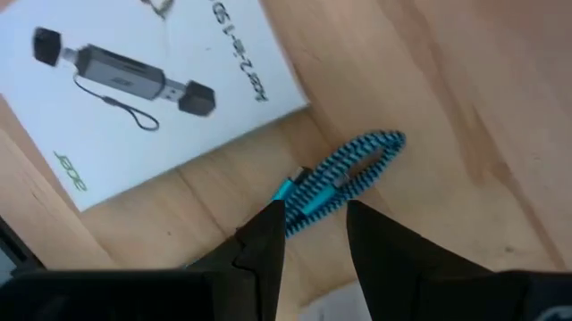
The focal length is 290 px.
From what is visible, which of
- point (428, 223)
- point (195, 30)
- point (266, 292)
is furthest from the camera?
point (428, 223)

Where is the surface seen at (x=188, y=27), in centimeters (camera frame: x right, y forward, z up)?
(-3.4, 9.9, 4.6)

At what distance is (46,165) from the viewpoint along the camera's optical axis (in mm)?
145

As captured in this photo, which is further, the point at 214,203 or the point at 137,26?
the point at 214,203

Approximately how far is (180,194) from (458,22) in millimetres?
131

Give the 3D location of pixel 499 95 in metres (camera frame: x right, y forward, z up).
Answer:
(0.075, 0.102, 0.024)

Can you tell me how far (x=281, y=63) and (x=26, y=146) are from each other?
0.459 ft

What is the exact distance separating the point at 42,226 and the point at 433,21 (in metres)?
0.21

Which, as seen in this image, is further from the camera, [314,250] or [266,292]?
[314,250]

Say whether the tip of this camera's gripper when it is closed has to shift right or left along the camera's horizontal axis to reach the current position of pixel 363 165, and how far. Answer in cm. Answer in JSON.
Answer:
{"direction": "right", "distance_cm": 2.0}

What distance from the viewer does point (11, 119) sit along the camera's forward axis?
0.14 meters

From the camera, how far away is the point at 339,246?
0.13 metres

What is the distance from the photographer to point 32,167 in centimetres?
14.7

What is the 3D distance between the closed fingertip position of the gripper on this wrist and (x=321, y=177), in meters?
0.01

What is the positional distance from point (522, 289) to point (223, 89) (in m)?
0.10

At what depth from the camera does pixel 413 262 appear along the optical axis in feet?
0.20

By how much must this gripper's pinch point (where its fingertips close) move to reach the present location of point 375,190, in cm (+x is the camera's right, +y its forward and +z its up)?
(2.6, 1.0, 0.7)

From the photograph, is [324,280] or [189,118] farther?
[324,280]

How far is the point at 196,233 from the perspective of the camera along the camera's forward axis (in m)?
0.14

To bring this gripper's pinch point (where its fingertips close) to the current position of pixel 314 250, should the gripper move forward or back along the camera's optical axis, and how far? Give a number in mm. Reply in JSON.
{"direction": "forward", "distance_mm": 23}

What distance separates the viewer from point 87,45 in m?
0.11

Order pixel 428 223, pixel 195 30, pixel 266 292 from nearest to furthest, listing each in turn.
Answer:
pixel 266 292 → pixel 195 30 → pixel 428 223

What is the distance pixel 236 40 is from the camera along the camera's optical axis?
0.10 m

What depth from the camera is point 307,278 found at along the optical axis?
5.38 inches

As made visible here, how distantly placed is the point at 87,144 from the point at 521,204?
6.90 inches

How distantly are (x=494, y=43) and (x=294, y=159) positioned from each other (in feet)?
0.27

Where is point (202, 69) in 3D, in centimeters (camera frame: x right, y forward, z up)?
(-3.0, 10.2, 3.3)
